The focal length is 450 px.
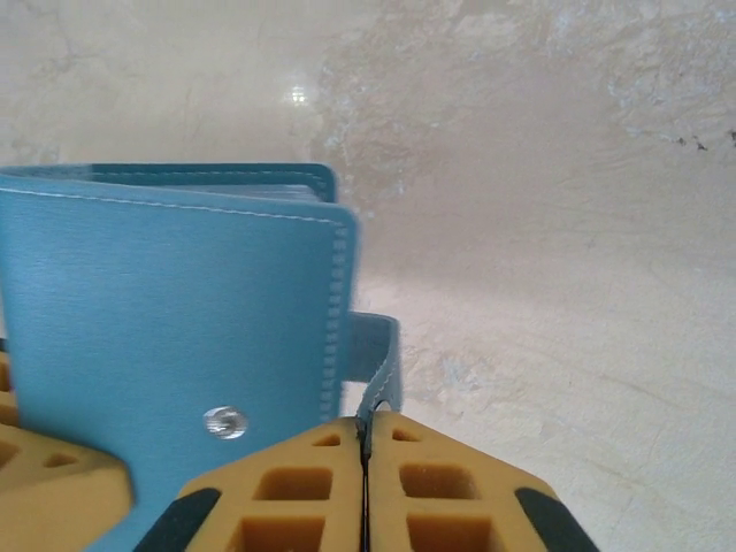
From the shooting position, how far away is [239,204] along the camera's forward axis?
0.086 meters

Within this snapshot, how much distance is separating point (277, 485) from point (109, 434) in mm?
56

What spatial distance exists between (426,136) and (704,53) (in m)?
0.159

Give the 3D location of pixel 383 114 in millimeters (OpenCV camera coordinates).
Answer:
(13, -109, 311)

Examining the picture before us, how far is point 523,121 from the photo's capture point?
10.90 inches

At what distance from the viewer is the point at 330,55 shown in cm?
33.5

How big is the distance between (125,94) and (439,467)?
445 millimetres

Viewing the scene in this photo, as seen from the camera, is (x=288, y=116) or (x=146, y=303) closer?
(x=146, y=303)

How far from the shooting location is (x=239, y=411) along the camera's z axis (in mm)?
100

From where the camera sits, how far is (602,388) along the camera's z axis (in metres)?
0.238

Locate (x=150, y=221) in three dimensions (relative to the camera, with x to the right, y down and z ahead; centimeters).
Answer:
(-4.1, -1.0, 8.6)

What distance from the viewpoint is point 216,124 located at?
360 millimetres

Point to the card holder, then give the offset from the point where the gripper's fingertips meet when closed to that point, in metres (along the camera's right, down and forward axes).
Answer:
[173, 311], offset (-0.040, -0.026, -0.001)

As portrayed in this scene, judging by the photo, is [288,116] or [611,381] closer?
[611,381]

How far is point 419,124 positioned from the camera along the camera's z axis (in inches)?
11.82

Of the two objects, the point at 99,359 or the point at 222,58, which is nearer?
the point at 99,359

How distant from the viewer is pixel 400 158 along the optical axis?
0.301m

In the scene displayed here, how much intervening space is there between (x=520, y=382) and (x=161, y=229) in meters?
0.218
